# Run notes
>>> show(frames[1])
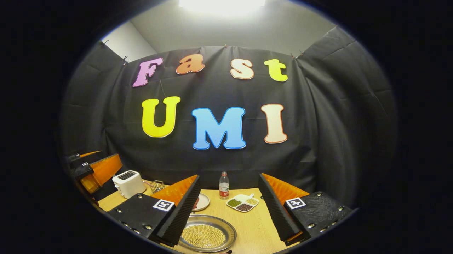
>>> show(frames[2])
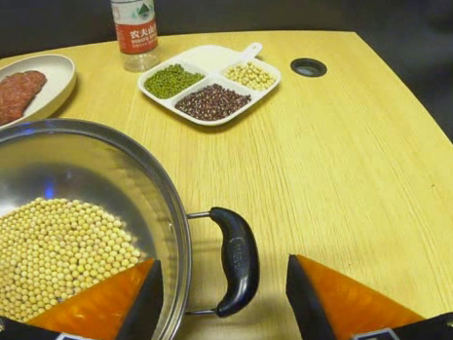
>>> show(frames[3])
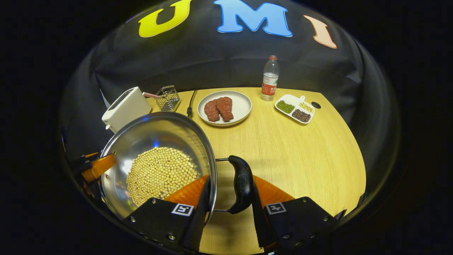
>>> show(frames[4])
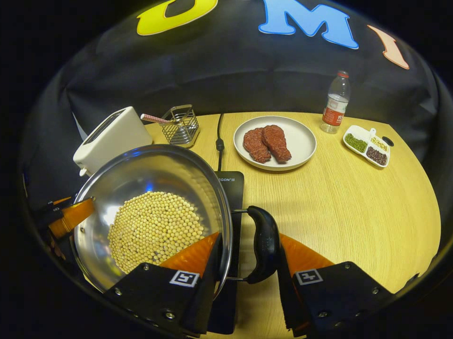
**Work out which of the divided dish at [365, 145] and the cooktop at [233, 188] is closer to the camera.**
The cooktop

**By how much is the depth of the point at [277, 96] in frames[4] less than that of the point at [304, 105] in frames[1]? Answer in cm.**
25.7 cm

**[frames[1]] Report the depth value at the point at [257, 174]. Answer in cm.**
71.4 cm

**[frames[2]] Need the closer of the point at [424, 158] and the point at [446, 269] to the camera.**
The point at [446, 269]

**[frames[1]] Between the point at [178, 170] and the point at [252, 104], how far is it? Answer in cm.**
72.6 cm

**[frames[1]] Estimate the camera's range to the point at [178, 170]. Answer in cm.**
69.5 cm

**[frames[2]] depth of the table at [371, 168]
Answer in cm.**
29.8 cm

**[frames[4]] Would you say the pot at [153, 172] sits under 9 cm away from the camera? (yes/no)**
No

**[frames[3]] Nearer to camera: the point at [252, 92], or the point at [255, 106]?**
The point at [255, 106]

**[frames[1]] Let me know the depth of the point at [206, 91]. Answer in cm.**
70.0 cm

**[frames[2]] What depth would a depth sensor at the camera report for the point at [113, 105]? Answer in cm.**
38.6 cm

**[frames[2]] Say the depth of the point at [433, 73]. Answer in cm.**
51.5 cm

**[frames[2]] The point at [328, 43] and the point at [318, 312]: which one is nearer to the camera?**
The point at [318, 312]

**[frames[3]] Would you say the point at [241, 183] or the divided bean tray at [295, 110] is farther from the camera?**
The divided bean tray at [295, 110]

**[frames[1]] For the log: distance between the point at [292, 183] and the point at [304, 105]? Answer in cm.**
69.1 cm

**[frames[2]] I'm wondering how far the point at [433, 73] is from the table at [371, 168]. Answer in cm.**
41.5 cm

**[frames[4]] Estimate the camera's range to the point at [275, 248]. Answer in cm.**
9.7 cm

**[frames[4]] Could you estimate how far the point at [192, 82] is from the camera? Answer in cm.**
41.4 cm

